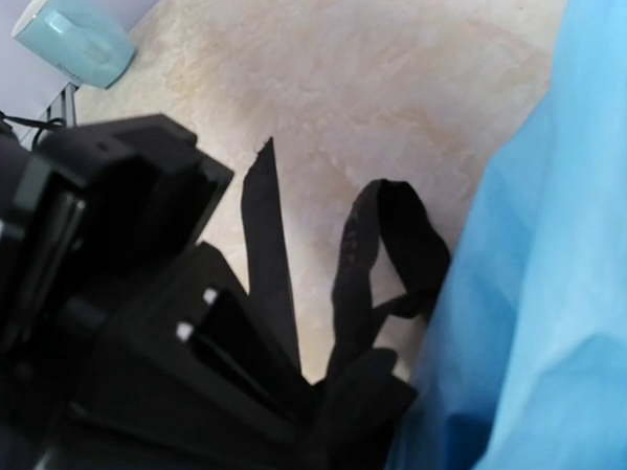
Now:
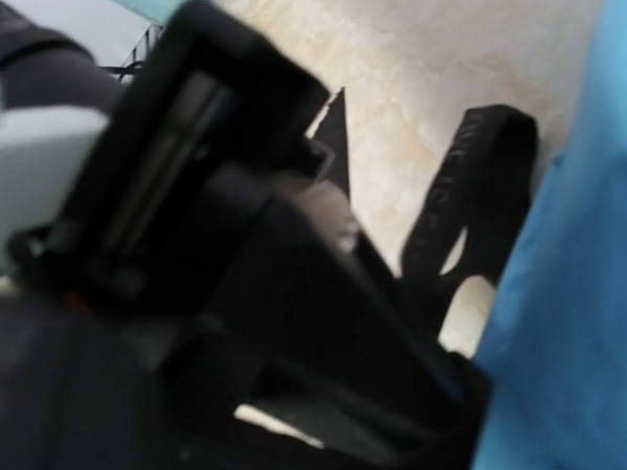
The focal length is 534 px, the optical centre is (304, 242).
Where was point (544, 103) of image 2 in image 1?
[457, 145]
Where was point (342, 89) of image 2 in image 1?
[271, 139]
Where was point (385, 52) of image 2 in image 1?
[312, 108]
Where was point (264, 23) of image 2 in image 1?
[189, 83]
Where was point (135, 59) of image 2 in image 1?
[50, 117]
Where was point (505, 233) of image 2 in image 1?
[431, 251]
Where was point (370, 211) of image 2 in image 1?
[303, 245]
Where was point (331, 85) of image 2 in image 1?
[260, 137]
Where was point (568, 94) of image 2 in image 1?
[478, 138]
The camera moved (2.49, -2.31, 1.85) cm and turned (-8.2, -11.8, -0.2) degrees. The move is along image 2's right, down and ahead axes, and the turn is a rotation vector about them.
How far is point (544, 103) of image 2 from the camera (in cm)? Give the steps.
Same point in image 1: (457, 145)
Lens distortion: too large to triangulate
Depth by eye ≈ 19.4 cm
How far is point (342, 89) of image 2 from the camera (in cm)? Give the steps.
Same point in image 1: (271, 139)
Lens distortion: small
Without the rotation = (271, 139) rotated by (8.2, 11.8, 0.2) degrees = (383, 55)
Shift in x = 383 - 342 = 41 px
Pixels from centre = 383 - 304 = 79 px
Depth = (focal length * move right - pixels from centre * move ahead) / shift = (534 * 2.49 - 79 * 1.85) / 41 = (1329.66 - 146.15) / 41 = 1183.51 / 41 = 28.9 cm
